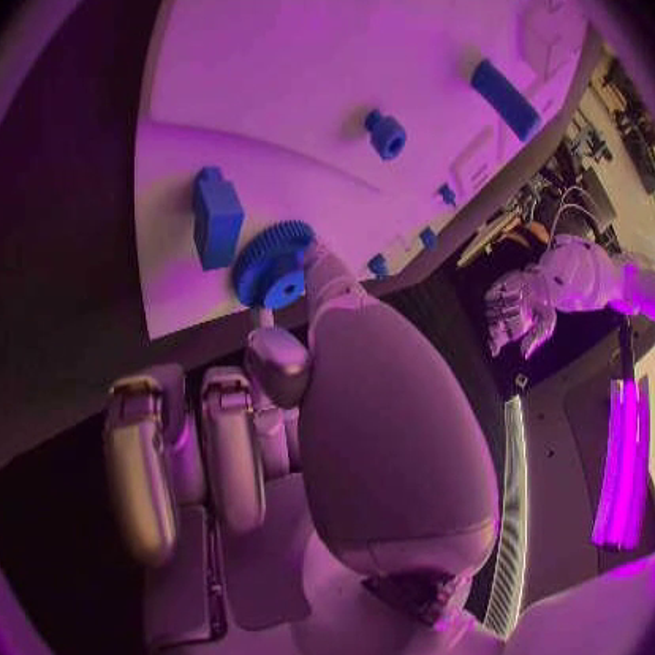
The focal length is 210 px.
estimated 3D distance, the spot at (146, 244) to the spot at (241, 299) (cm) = 6.1
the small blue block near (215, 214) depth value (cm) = 5.5
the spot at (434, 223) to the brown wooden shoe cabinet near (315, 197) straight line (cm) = Not in frame
